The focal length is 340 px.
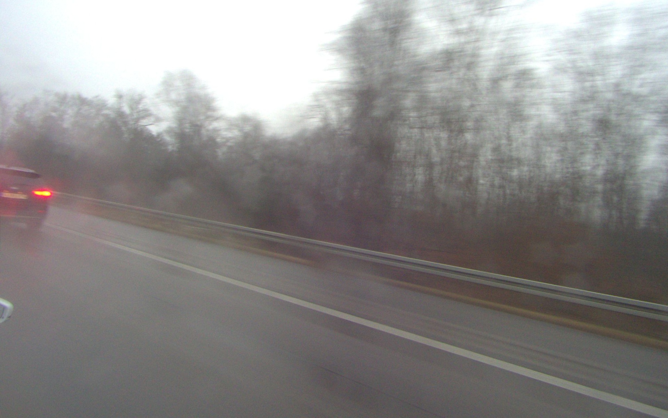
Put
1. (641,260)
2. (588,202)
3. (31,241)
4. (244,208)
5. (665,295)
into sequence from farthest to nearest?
(244,208) → (588,202) → (641,260) → (665,295) → (31,241)

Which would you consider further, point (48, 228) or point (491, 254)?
point (491, 254)

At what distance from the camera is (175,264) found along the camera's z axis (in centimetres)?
781

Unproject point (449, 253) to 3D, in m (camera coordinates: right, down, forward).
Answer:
(6.89, 2.06, 20.73)

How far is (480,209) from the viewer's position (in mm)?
23595

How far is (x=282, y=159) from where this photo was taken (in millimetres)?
27100

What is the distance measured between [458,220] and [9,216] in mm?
24969

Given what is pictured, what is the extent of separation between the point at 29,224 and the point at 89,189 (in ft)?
4.89

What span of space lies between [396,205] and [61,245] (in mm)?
18910

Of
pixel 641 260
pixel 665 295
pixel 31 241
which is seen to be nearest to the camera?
pixel 31 241

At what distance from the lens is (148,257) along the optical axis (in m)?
8.26

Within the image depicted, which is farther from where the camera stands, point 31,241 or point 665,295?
point 665,295

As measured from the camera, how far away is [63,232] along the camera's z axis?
883 centimetres

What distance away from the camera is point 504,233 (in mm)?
19529

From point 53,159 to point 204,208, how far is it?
86.4 feet

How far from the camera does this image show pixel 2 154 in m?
7.78

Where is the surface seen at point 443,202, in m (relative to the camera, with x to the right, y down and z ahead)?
(7.65, -1.11, 24.44)

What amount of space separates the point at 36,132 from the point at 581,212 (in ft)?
92.1

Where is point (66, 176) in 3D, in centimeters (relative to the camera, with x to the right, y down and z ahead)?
(-691, -105, 882)

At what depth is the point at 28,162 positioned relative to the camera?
26.8 ft

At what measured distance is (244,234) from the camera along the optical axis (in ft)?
41.5

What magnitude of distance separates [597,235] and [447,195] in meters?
23.9
